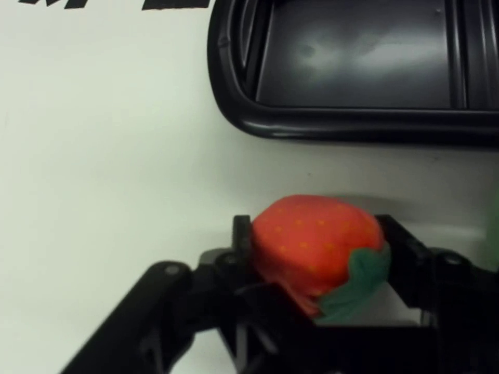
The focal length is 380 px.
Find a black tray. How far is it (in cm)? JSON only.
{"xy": [420, 71], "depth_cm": 19.8}
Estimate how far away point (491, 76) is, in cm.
18.8
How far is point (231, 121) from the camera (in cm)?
17.6
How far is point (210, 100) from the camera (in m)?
0.218
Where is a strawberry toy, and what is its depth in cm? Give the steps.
Location: (321, 252)
Endpoints: (274, 203), (367, 296)
Apparent size = sqrt((367 - 274)^2 + (296 - 203)^2) = 132 px
True size ≈ 4.7 cm
Depth = focal length * true size / apparent size = 380 * 4.7 / 132 = 13.5 cm
